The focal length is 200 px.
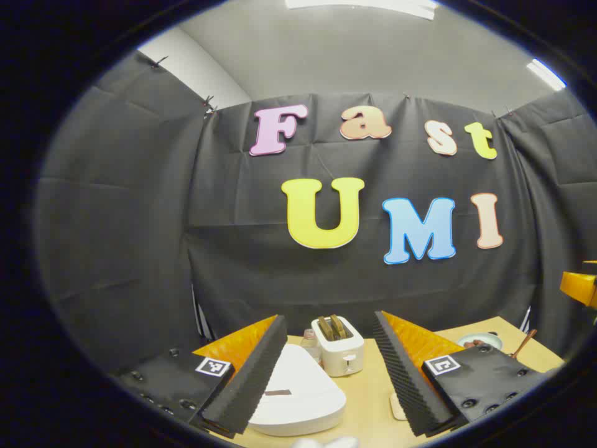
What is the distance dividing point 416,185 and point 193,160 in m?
1.21

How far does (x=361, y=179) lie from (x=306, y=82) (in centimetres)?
216.0

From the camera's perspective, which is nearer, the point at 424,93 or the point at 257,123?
the point at 257,123

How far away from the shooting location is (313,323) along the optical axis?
652 mm

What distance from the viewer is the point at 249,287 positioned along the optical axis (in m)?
0.88

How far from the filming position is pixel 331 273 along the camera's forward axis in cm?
82.9

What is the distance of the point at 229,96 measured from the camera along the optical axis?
1.97m

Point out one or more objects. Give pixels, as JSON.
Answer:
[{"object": "white rice cooker", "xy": [297, 392]}]

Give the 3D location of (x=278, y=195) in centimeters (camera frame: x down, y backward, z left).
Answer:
(-15.1, -91.0, 9.3)

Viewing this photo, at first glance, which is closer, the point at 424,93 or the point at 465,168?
the point at 465,168

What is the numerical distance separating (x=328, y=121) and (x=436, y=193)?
2.271ft

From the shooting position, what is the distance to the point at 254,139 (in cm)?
97.9

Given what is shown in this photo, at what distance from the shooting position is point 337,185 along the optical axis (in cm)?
85.7

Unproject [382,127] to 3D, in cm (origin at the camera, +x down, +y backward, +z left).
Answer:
(-57.9, -86.1, -41.7)

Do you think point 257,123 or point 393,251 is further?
point 257,123

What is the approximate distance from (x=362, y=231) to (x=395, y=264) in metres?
0.23

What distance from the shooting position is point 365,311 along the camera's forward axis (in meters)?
0.78

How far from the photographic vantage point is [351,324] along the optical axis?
789mm
